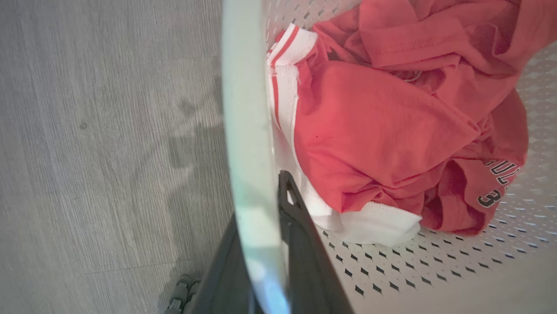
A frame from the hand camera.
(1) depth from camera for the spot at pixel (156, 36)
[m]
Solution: Roughly 0.29 m
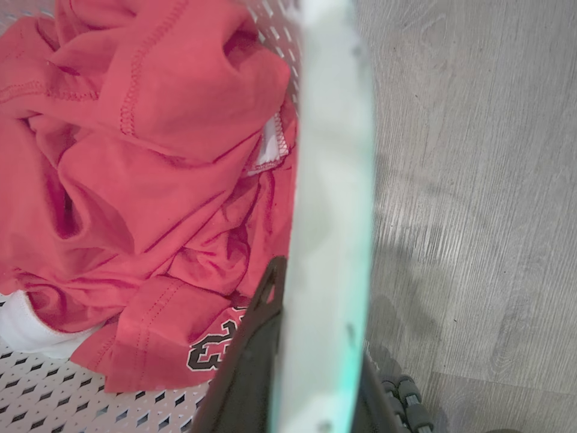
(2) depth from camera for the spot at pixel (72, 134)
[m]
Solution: Roughly 0.14 m
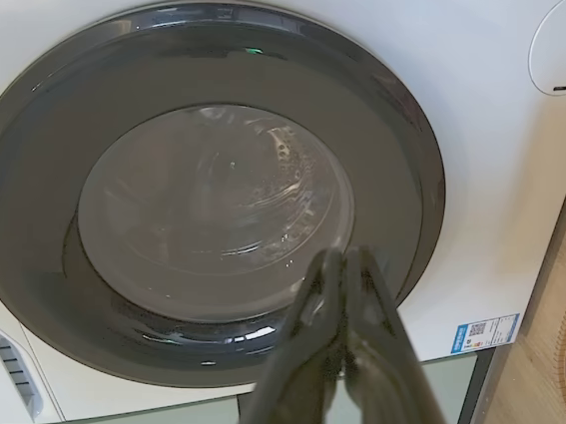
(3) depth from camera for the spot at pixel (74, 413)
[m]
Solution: Roughly 0.71 m
